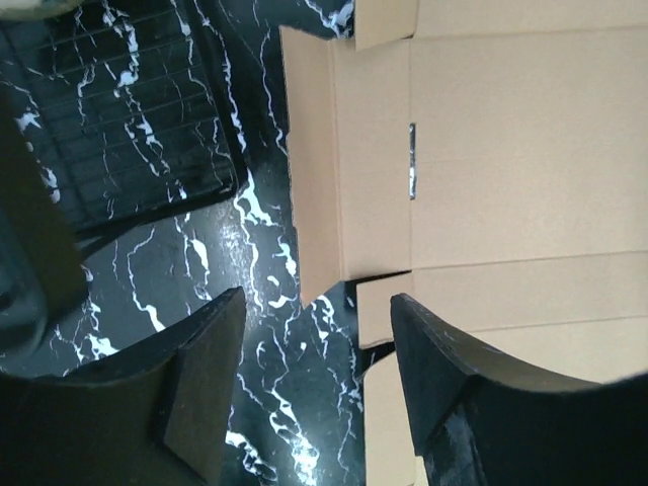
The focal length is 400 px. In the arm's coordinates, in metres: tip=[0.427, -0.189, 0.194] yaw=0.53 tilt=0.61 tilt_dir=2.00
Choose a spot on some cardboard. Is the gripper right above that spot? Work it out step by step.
Cardboard: pixel (518, 240)
Spot straight below the gripper: (309, 228)
Error right in the picture ~ 0.181 m
Error up in the picture ~ -0.021 m
Picture right, in the arm's axes = (cos(yaw), sin(yaw)) = (cos(0.53), sin(0.53)) = (0.863, 0.506)
Picture up, in the arm's axes = (-sin(yaw), cos(yaw)) = (-0.506, 0.863)
Move = error right * picture right + error up * picture up = 0.181 * (0.863, 0.506) + (-0.021) * (-0.506, 0.863) = (0.167, 0.073) m
Goal = tip + move = (0.427, -0.189) + (0.167, 0.073) = (0.594, -0.116) m
Distance to move = sqrt(0.167**2 + 0.073**2) = 0.182 m
Lined up (within 0.02 m)? 0.182 >= 0.02, so no
